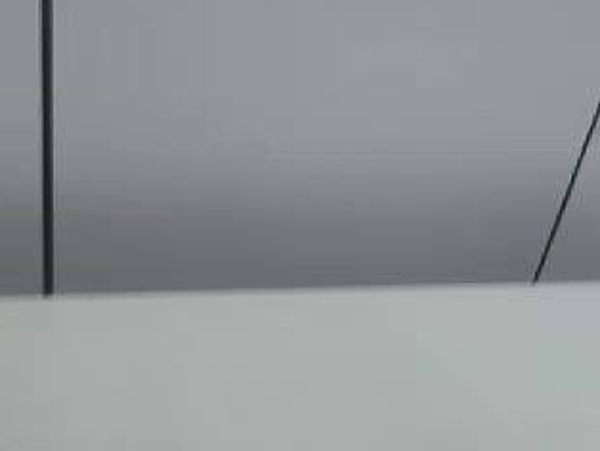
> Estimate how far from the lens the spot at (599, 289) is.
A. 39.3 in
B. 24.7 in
B.
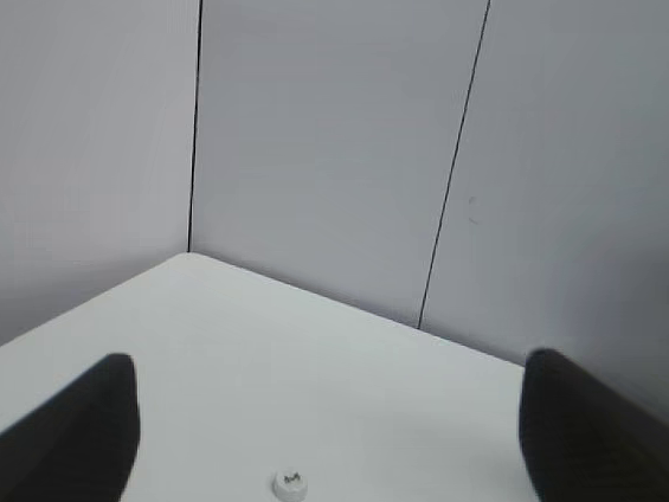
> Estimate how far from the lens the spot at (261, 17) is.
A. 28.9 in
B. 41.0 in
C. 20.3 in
A.
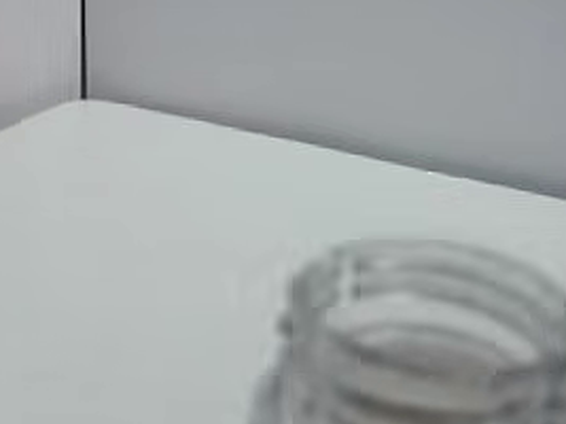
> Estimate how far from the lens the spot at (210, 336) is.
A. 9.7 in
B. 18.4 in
B.
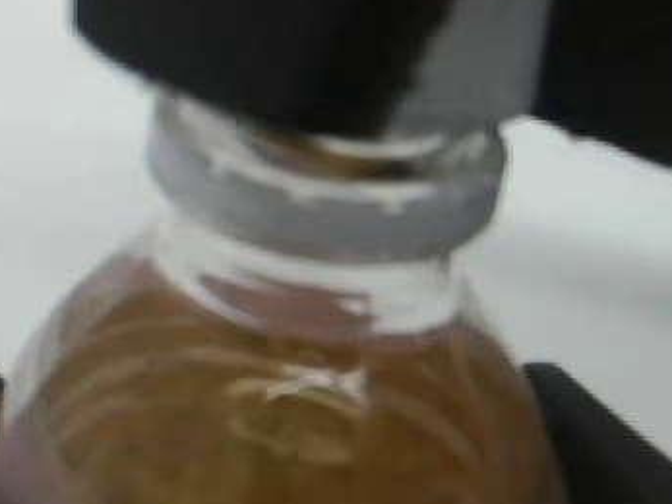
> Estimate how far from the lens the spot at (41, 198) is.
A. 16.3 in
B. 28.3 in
A.
